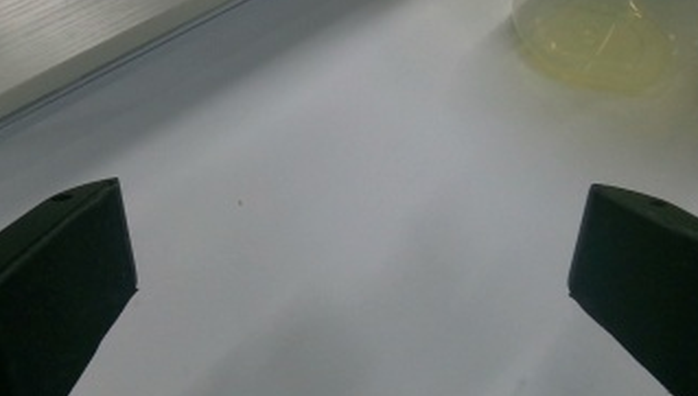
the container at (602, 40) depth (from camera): 22.0cm
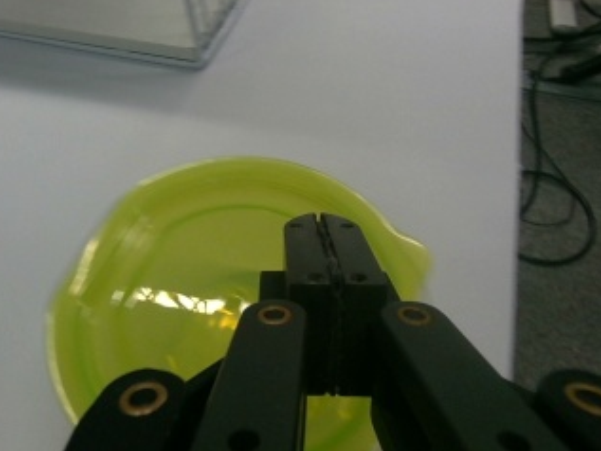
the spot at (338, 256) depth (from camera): 9.1cm
